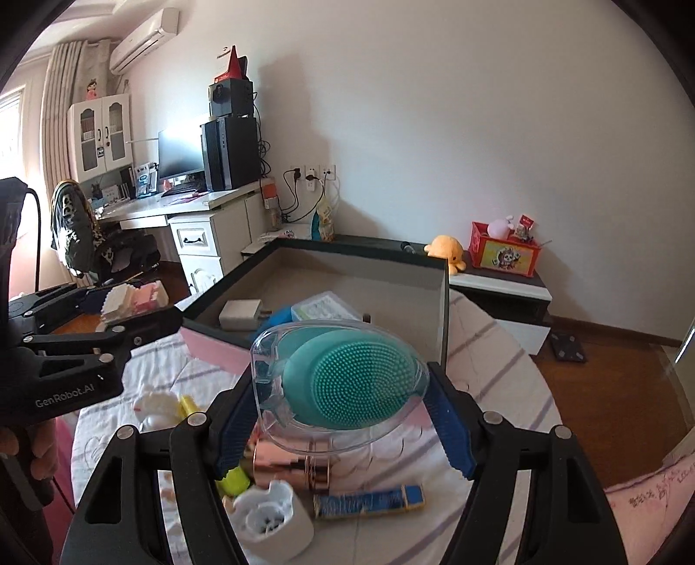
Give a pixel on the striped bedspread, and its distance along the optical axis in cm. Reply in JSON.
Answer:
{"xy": [500, 361], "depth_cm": 26.7}

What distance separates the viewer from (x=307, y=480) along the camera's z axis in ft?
0.490

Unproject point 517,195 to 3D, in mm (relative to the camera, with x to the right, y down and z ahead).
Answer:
(893, -519, 1074)

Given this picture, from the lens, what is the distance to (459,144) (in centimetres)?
104.6

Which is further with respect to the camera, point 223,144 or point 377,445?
point 223,144

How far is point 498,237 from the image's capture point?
1.066 m

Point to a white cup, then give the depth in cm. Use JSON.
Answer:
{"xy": [269, 522], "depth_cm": 11.9}

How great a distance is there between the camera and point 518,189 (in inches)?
41.70

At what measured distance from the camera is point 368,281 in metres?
0.417

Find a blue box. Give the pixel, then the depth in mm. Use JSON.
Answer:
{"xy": [369, 500], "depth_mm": 149}

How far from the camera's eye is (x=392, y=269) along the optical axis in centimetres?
40.2

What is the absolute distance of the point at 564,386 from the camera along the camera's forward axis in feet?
3.145

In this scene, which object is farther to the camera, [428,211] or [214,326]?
[428,211]

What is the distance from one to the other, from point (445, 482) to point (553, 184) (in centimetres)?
148.1

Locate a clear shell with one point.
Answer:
(343, 383)

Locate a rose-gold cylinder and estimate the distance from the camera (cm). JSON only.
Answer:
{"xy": [300, 465], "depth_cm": 15.3}

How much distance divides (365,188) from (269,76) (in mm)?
873

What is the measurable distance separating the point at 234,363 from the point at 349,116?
1.306 meters

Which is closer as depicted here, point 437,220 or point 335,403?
point 335,403

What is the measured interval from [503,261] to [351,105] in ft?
3.460

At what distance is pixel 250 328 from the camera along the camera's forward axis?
316 millimetres

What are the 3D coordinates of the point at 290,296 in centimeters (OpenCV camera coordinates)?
(-7.5, -0.1, 38.4)
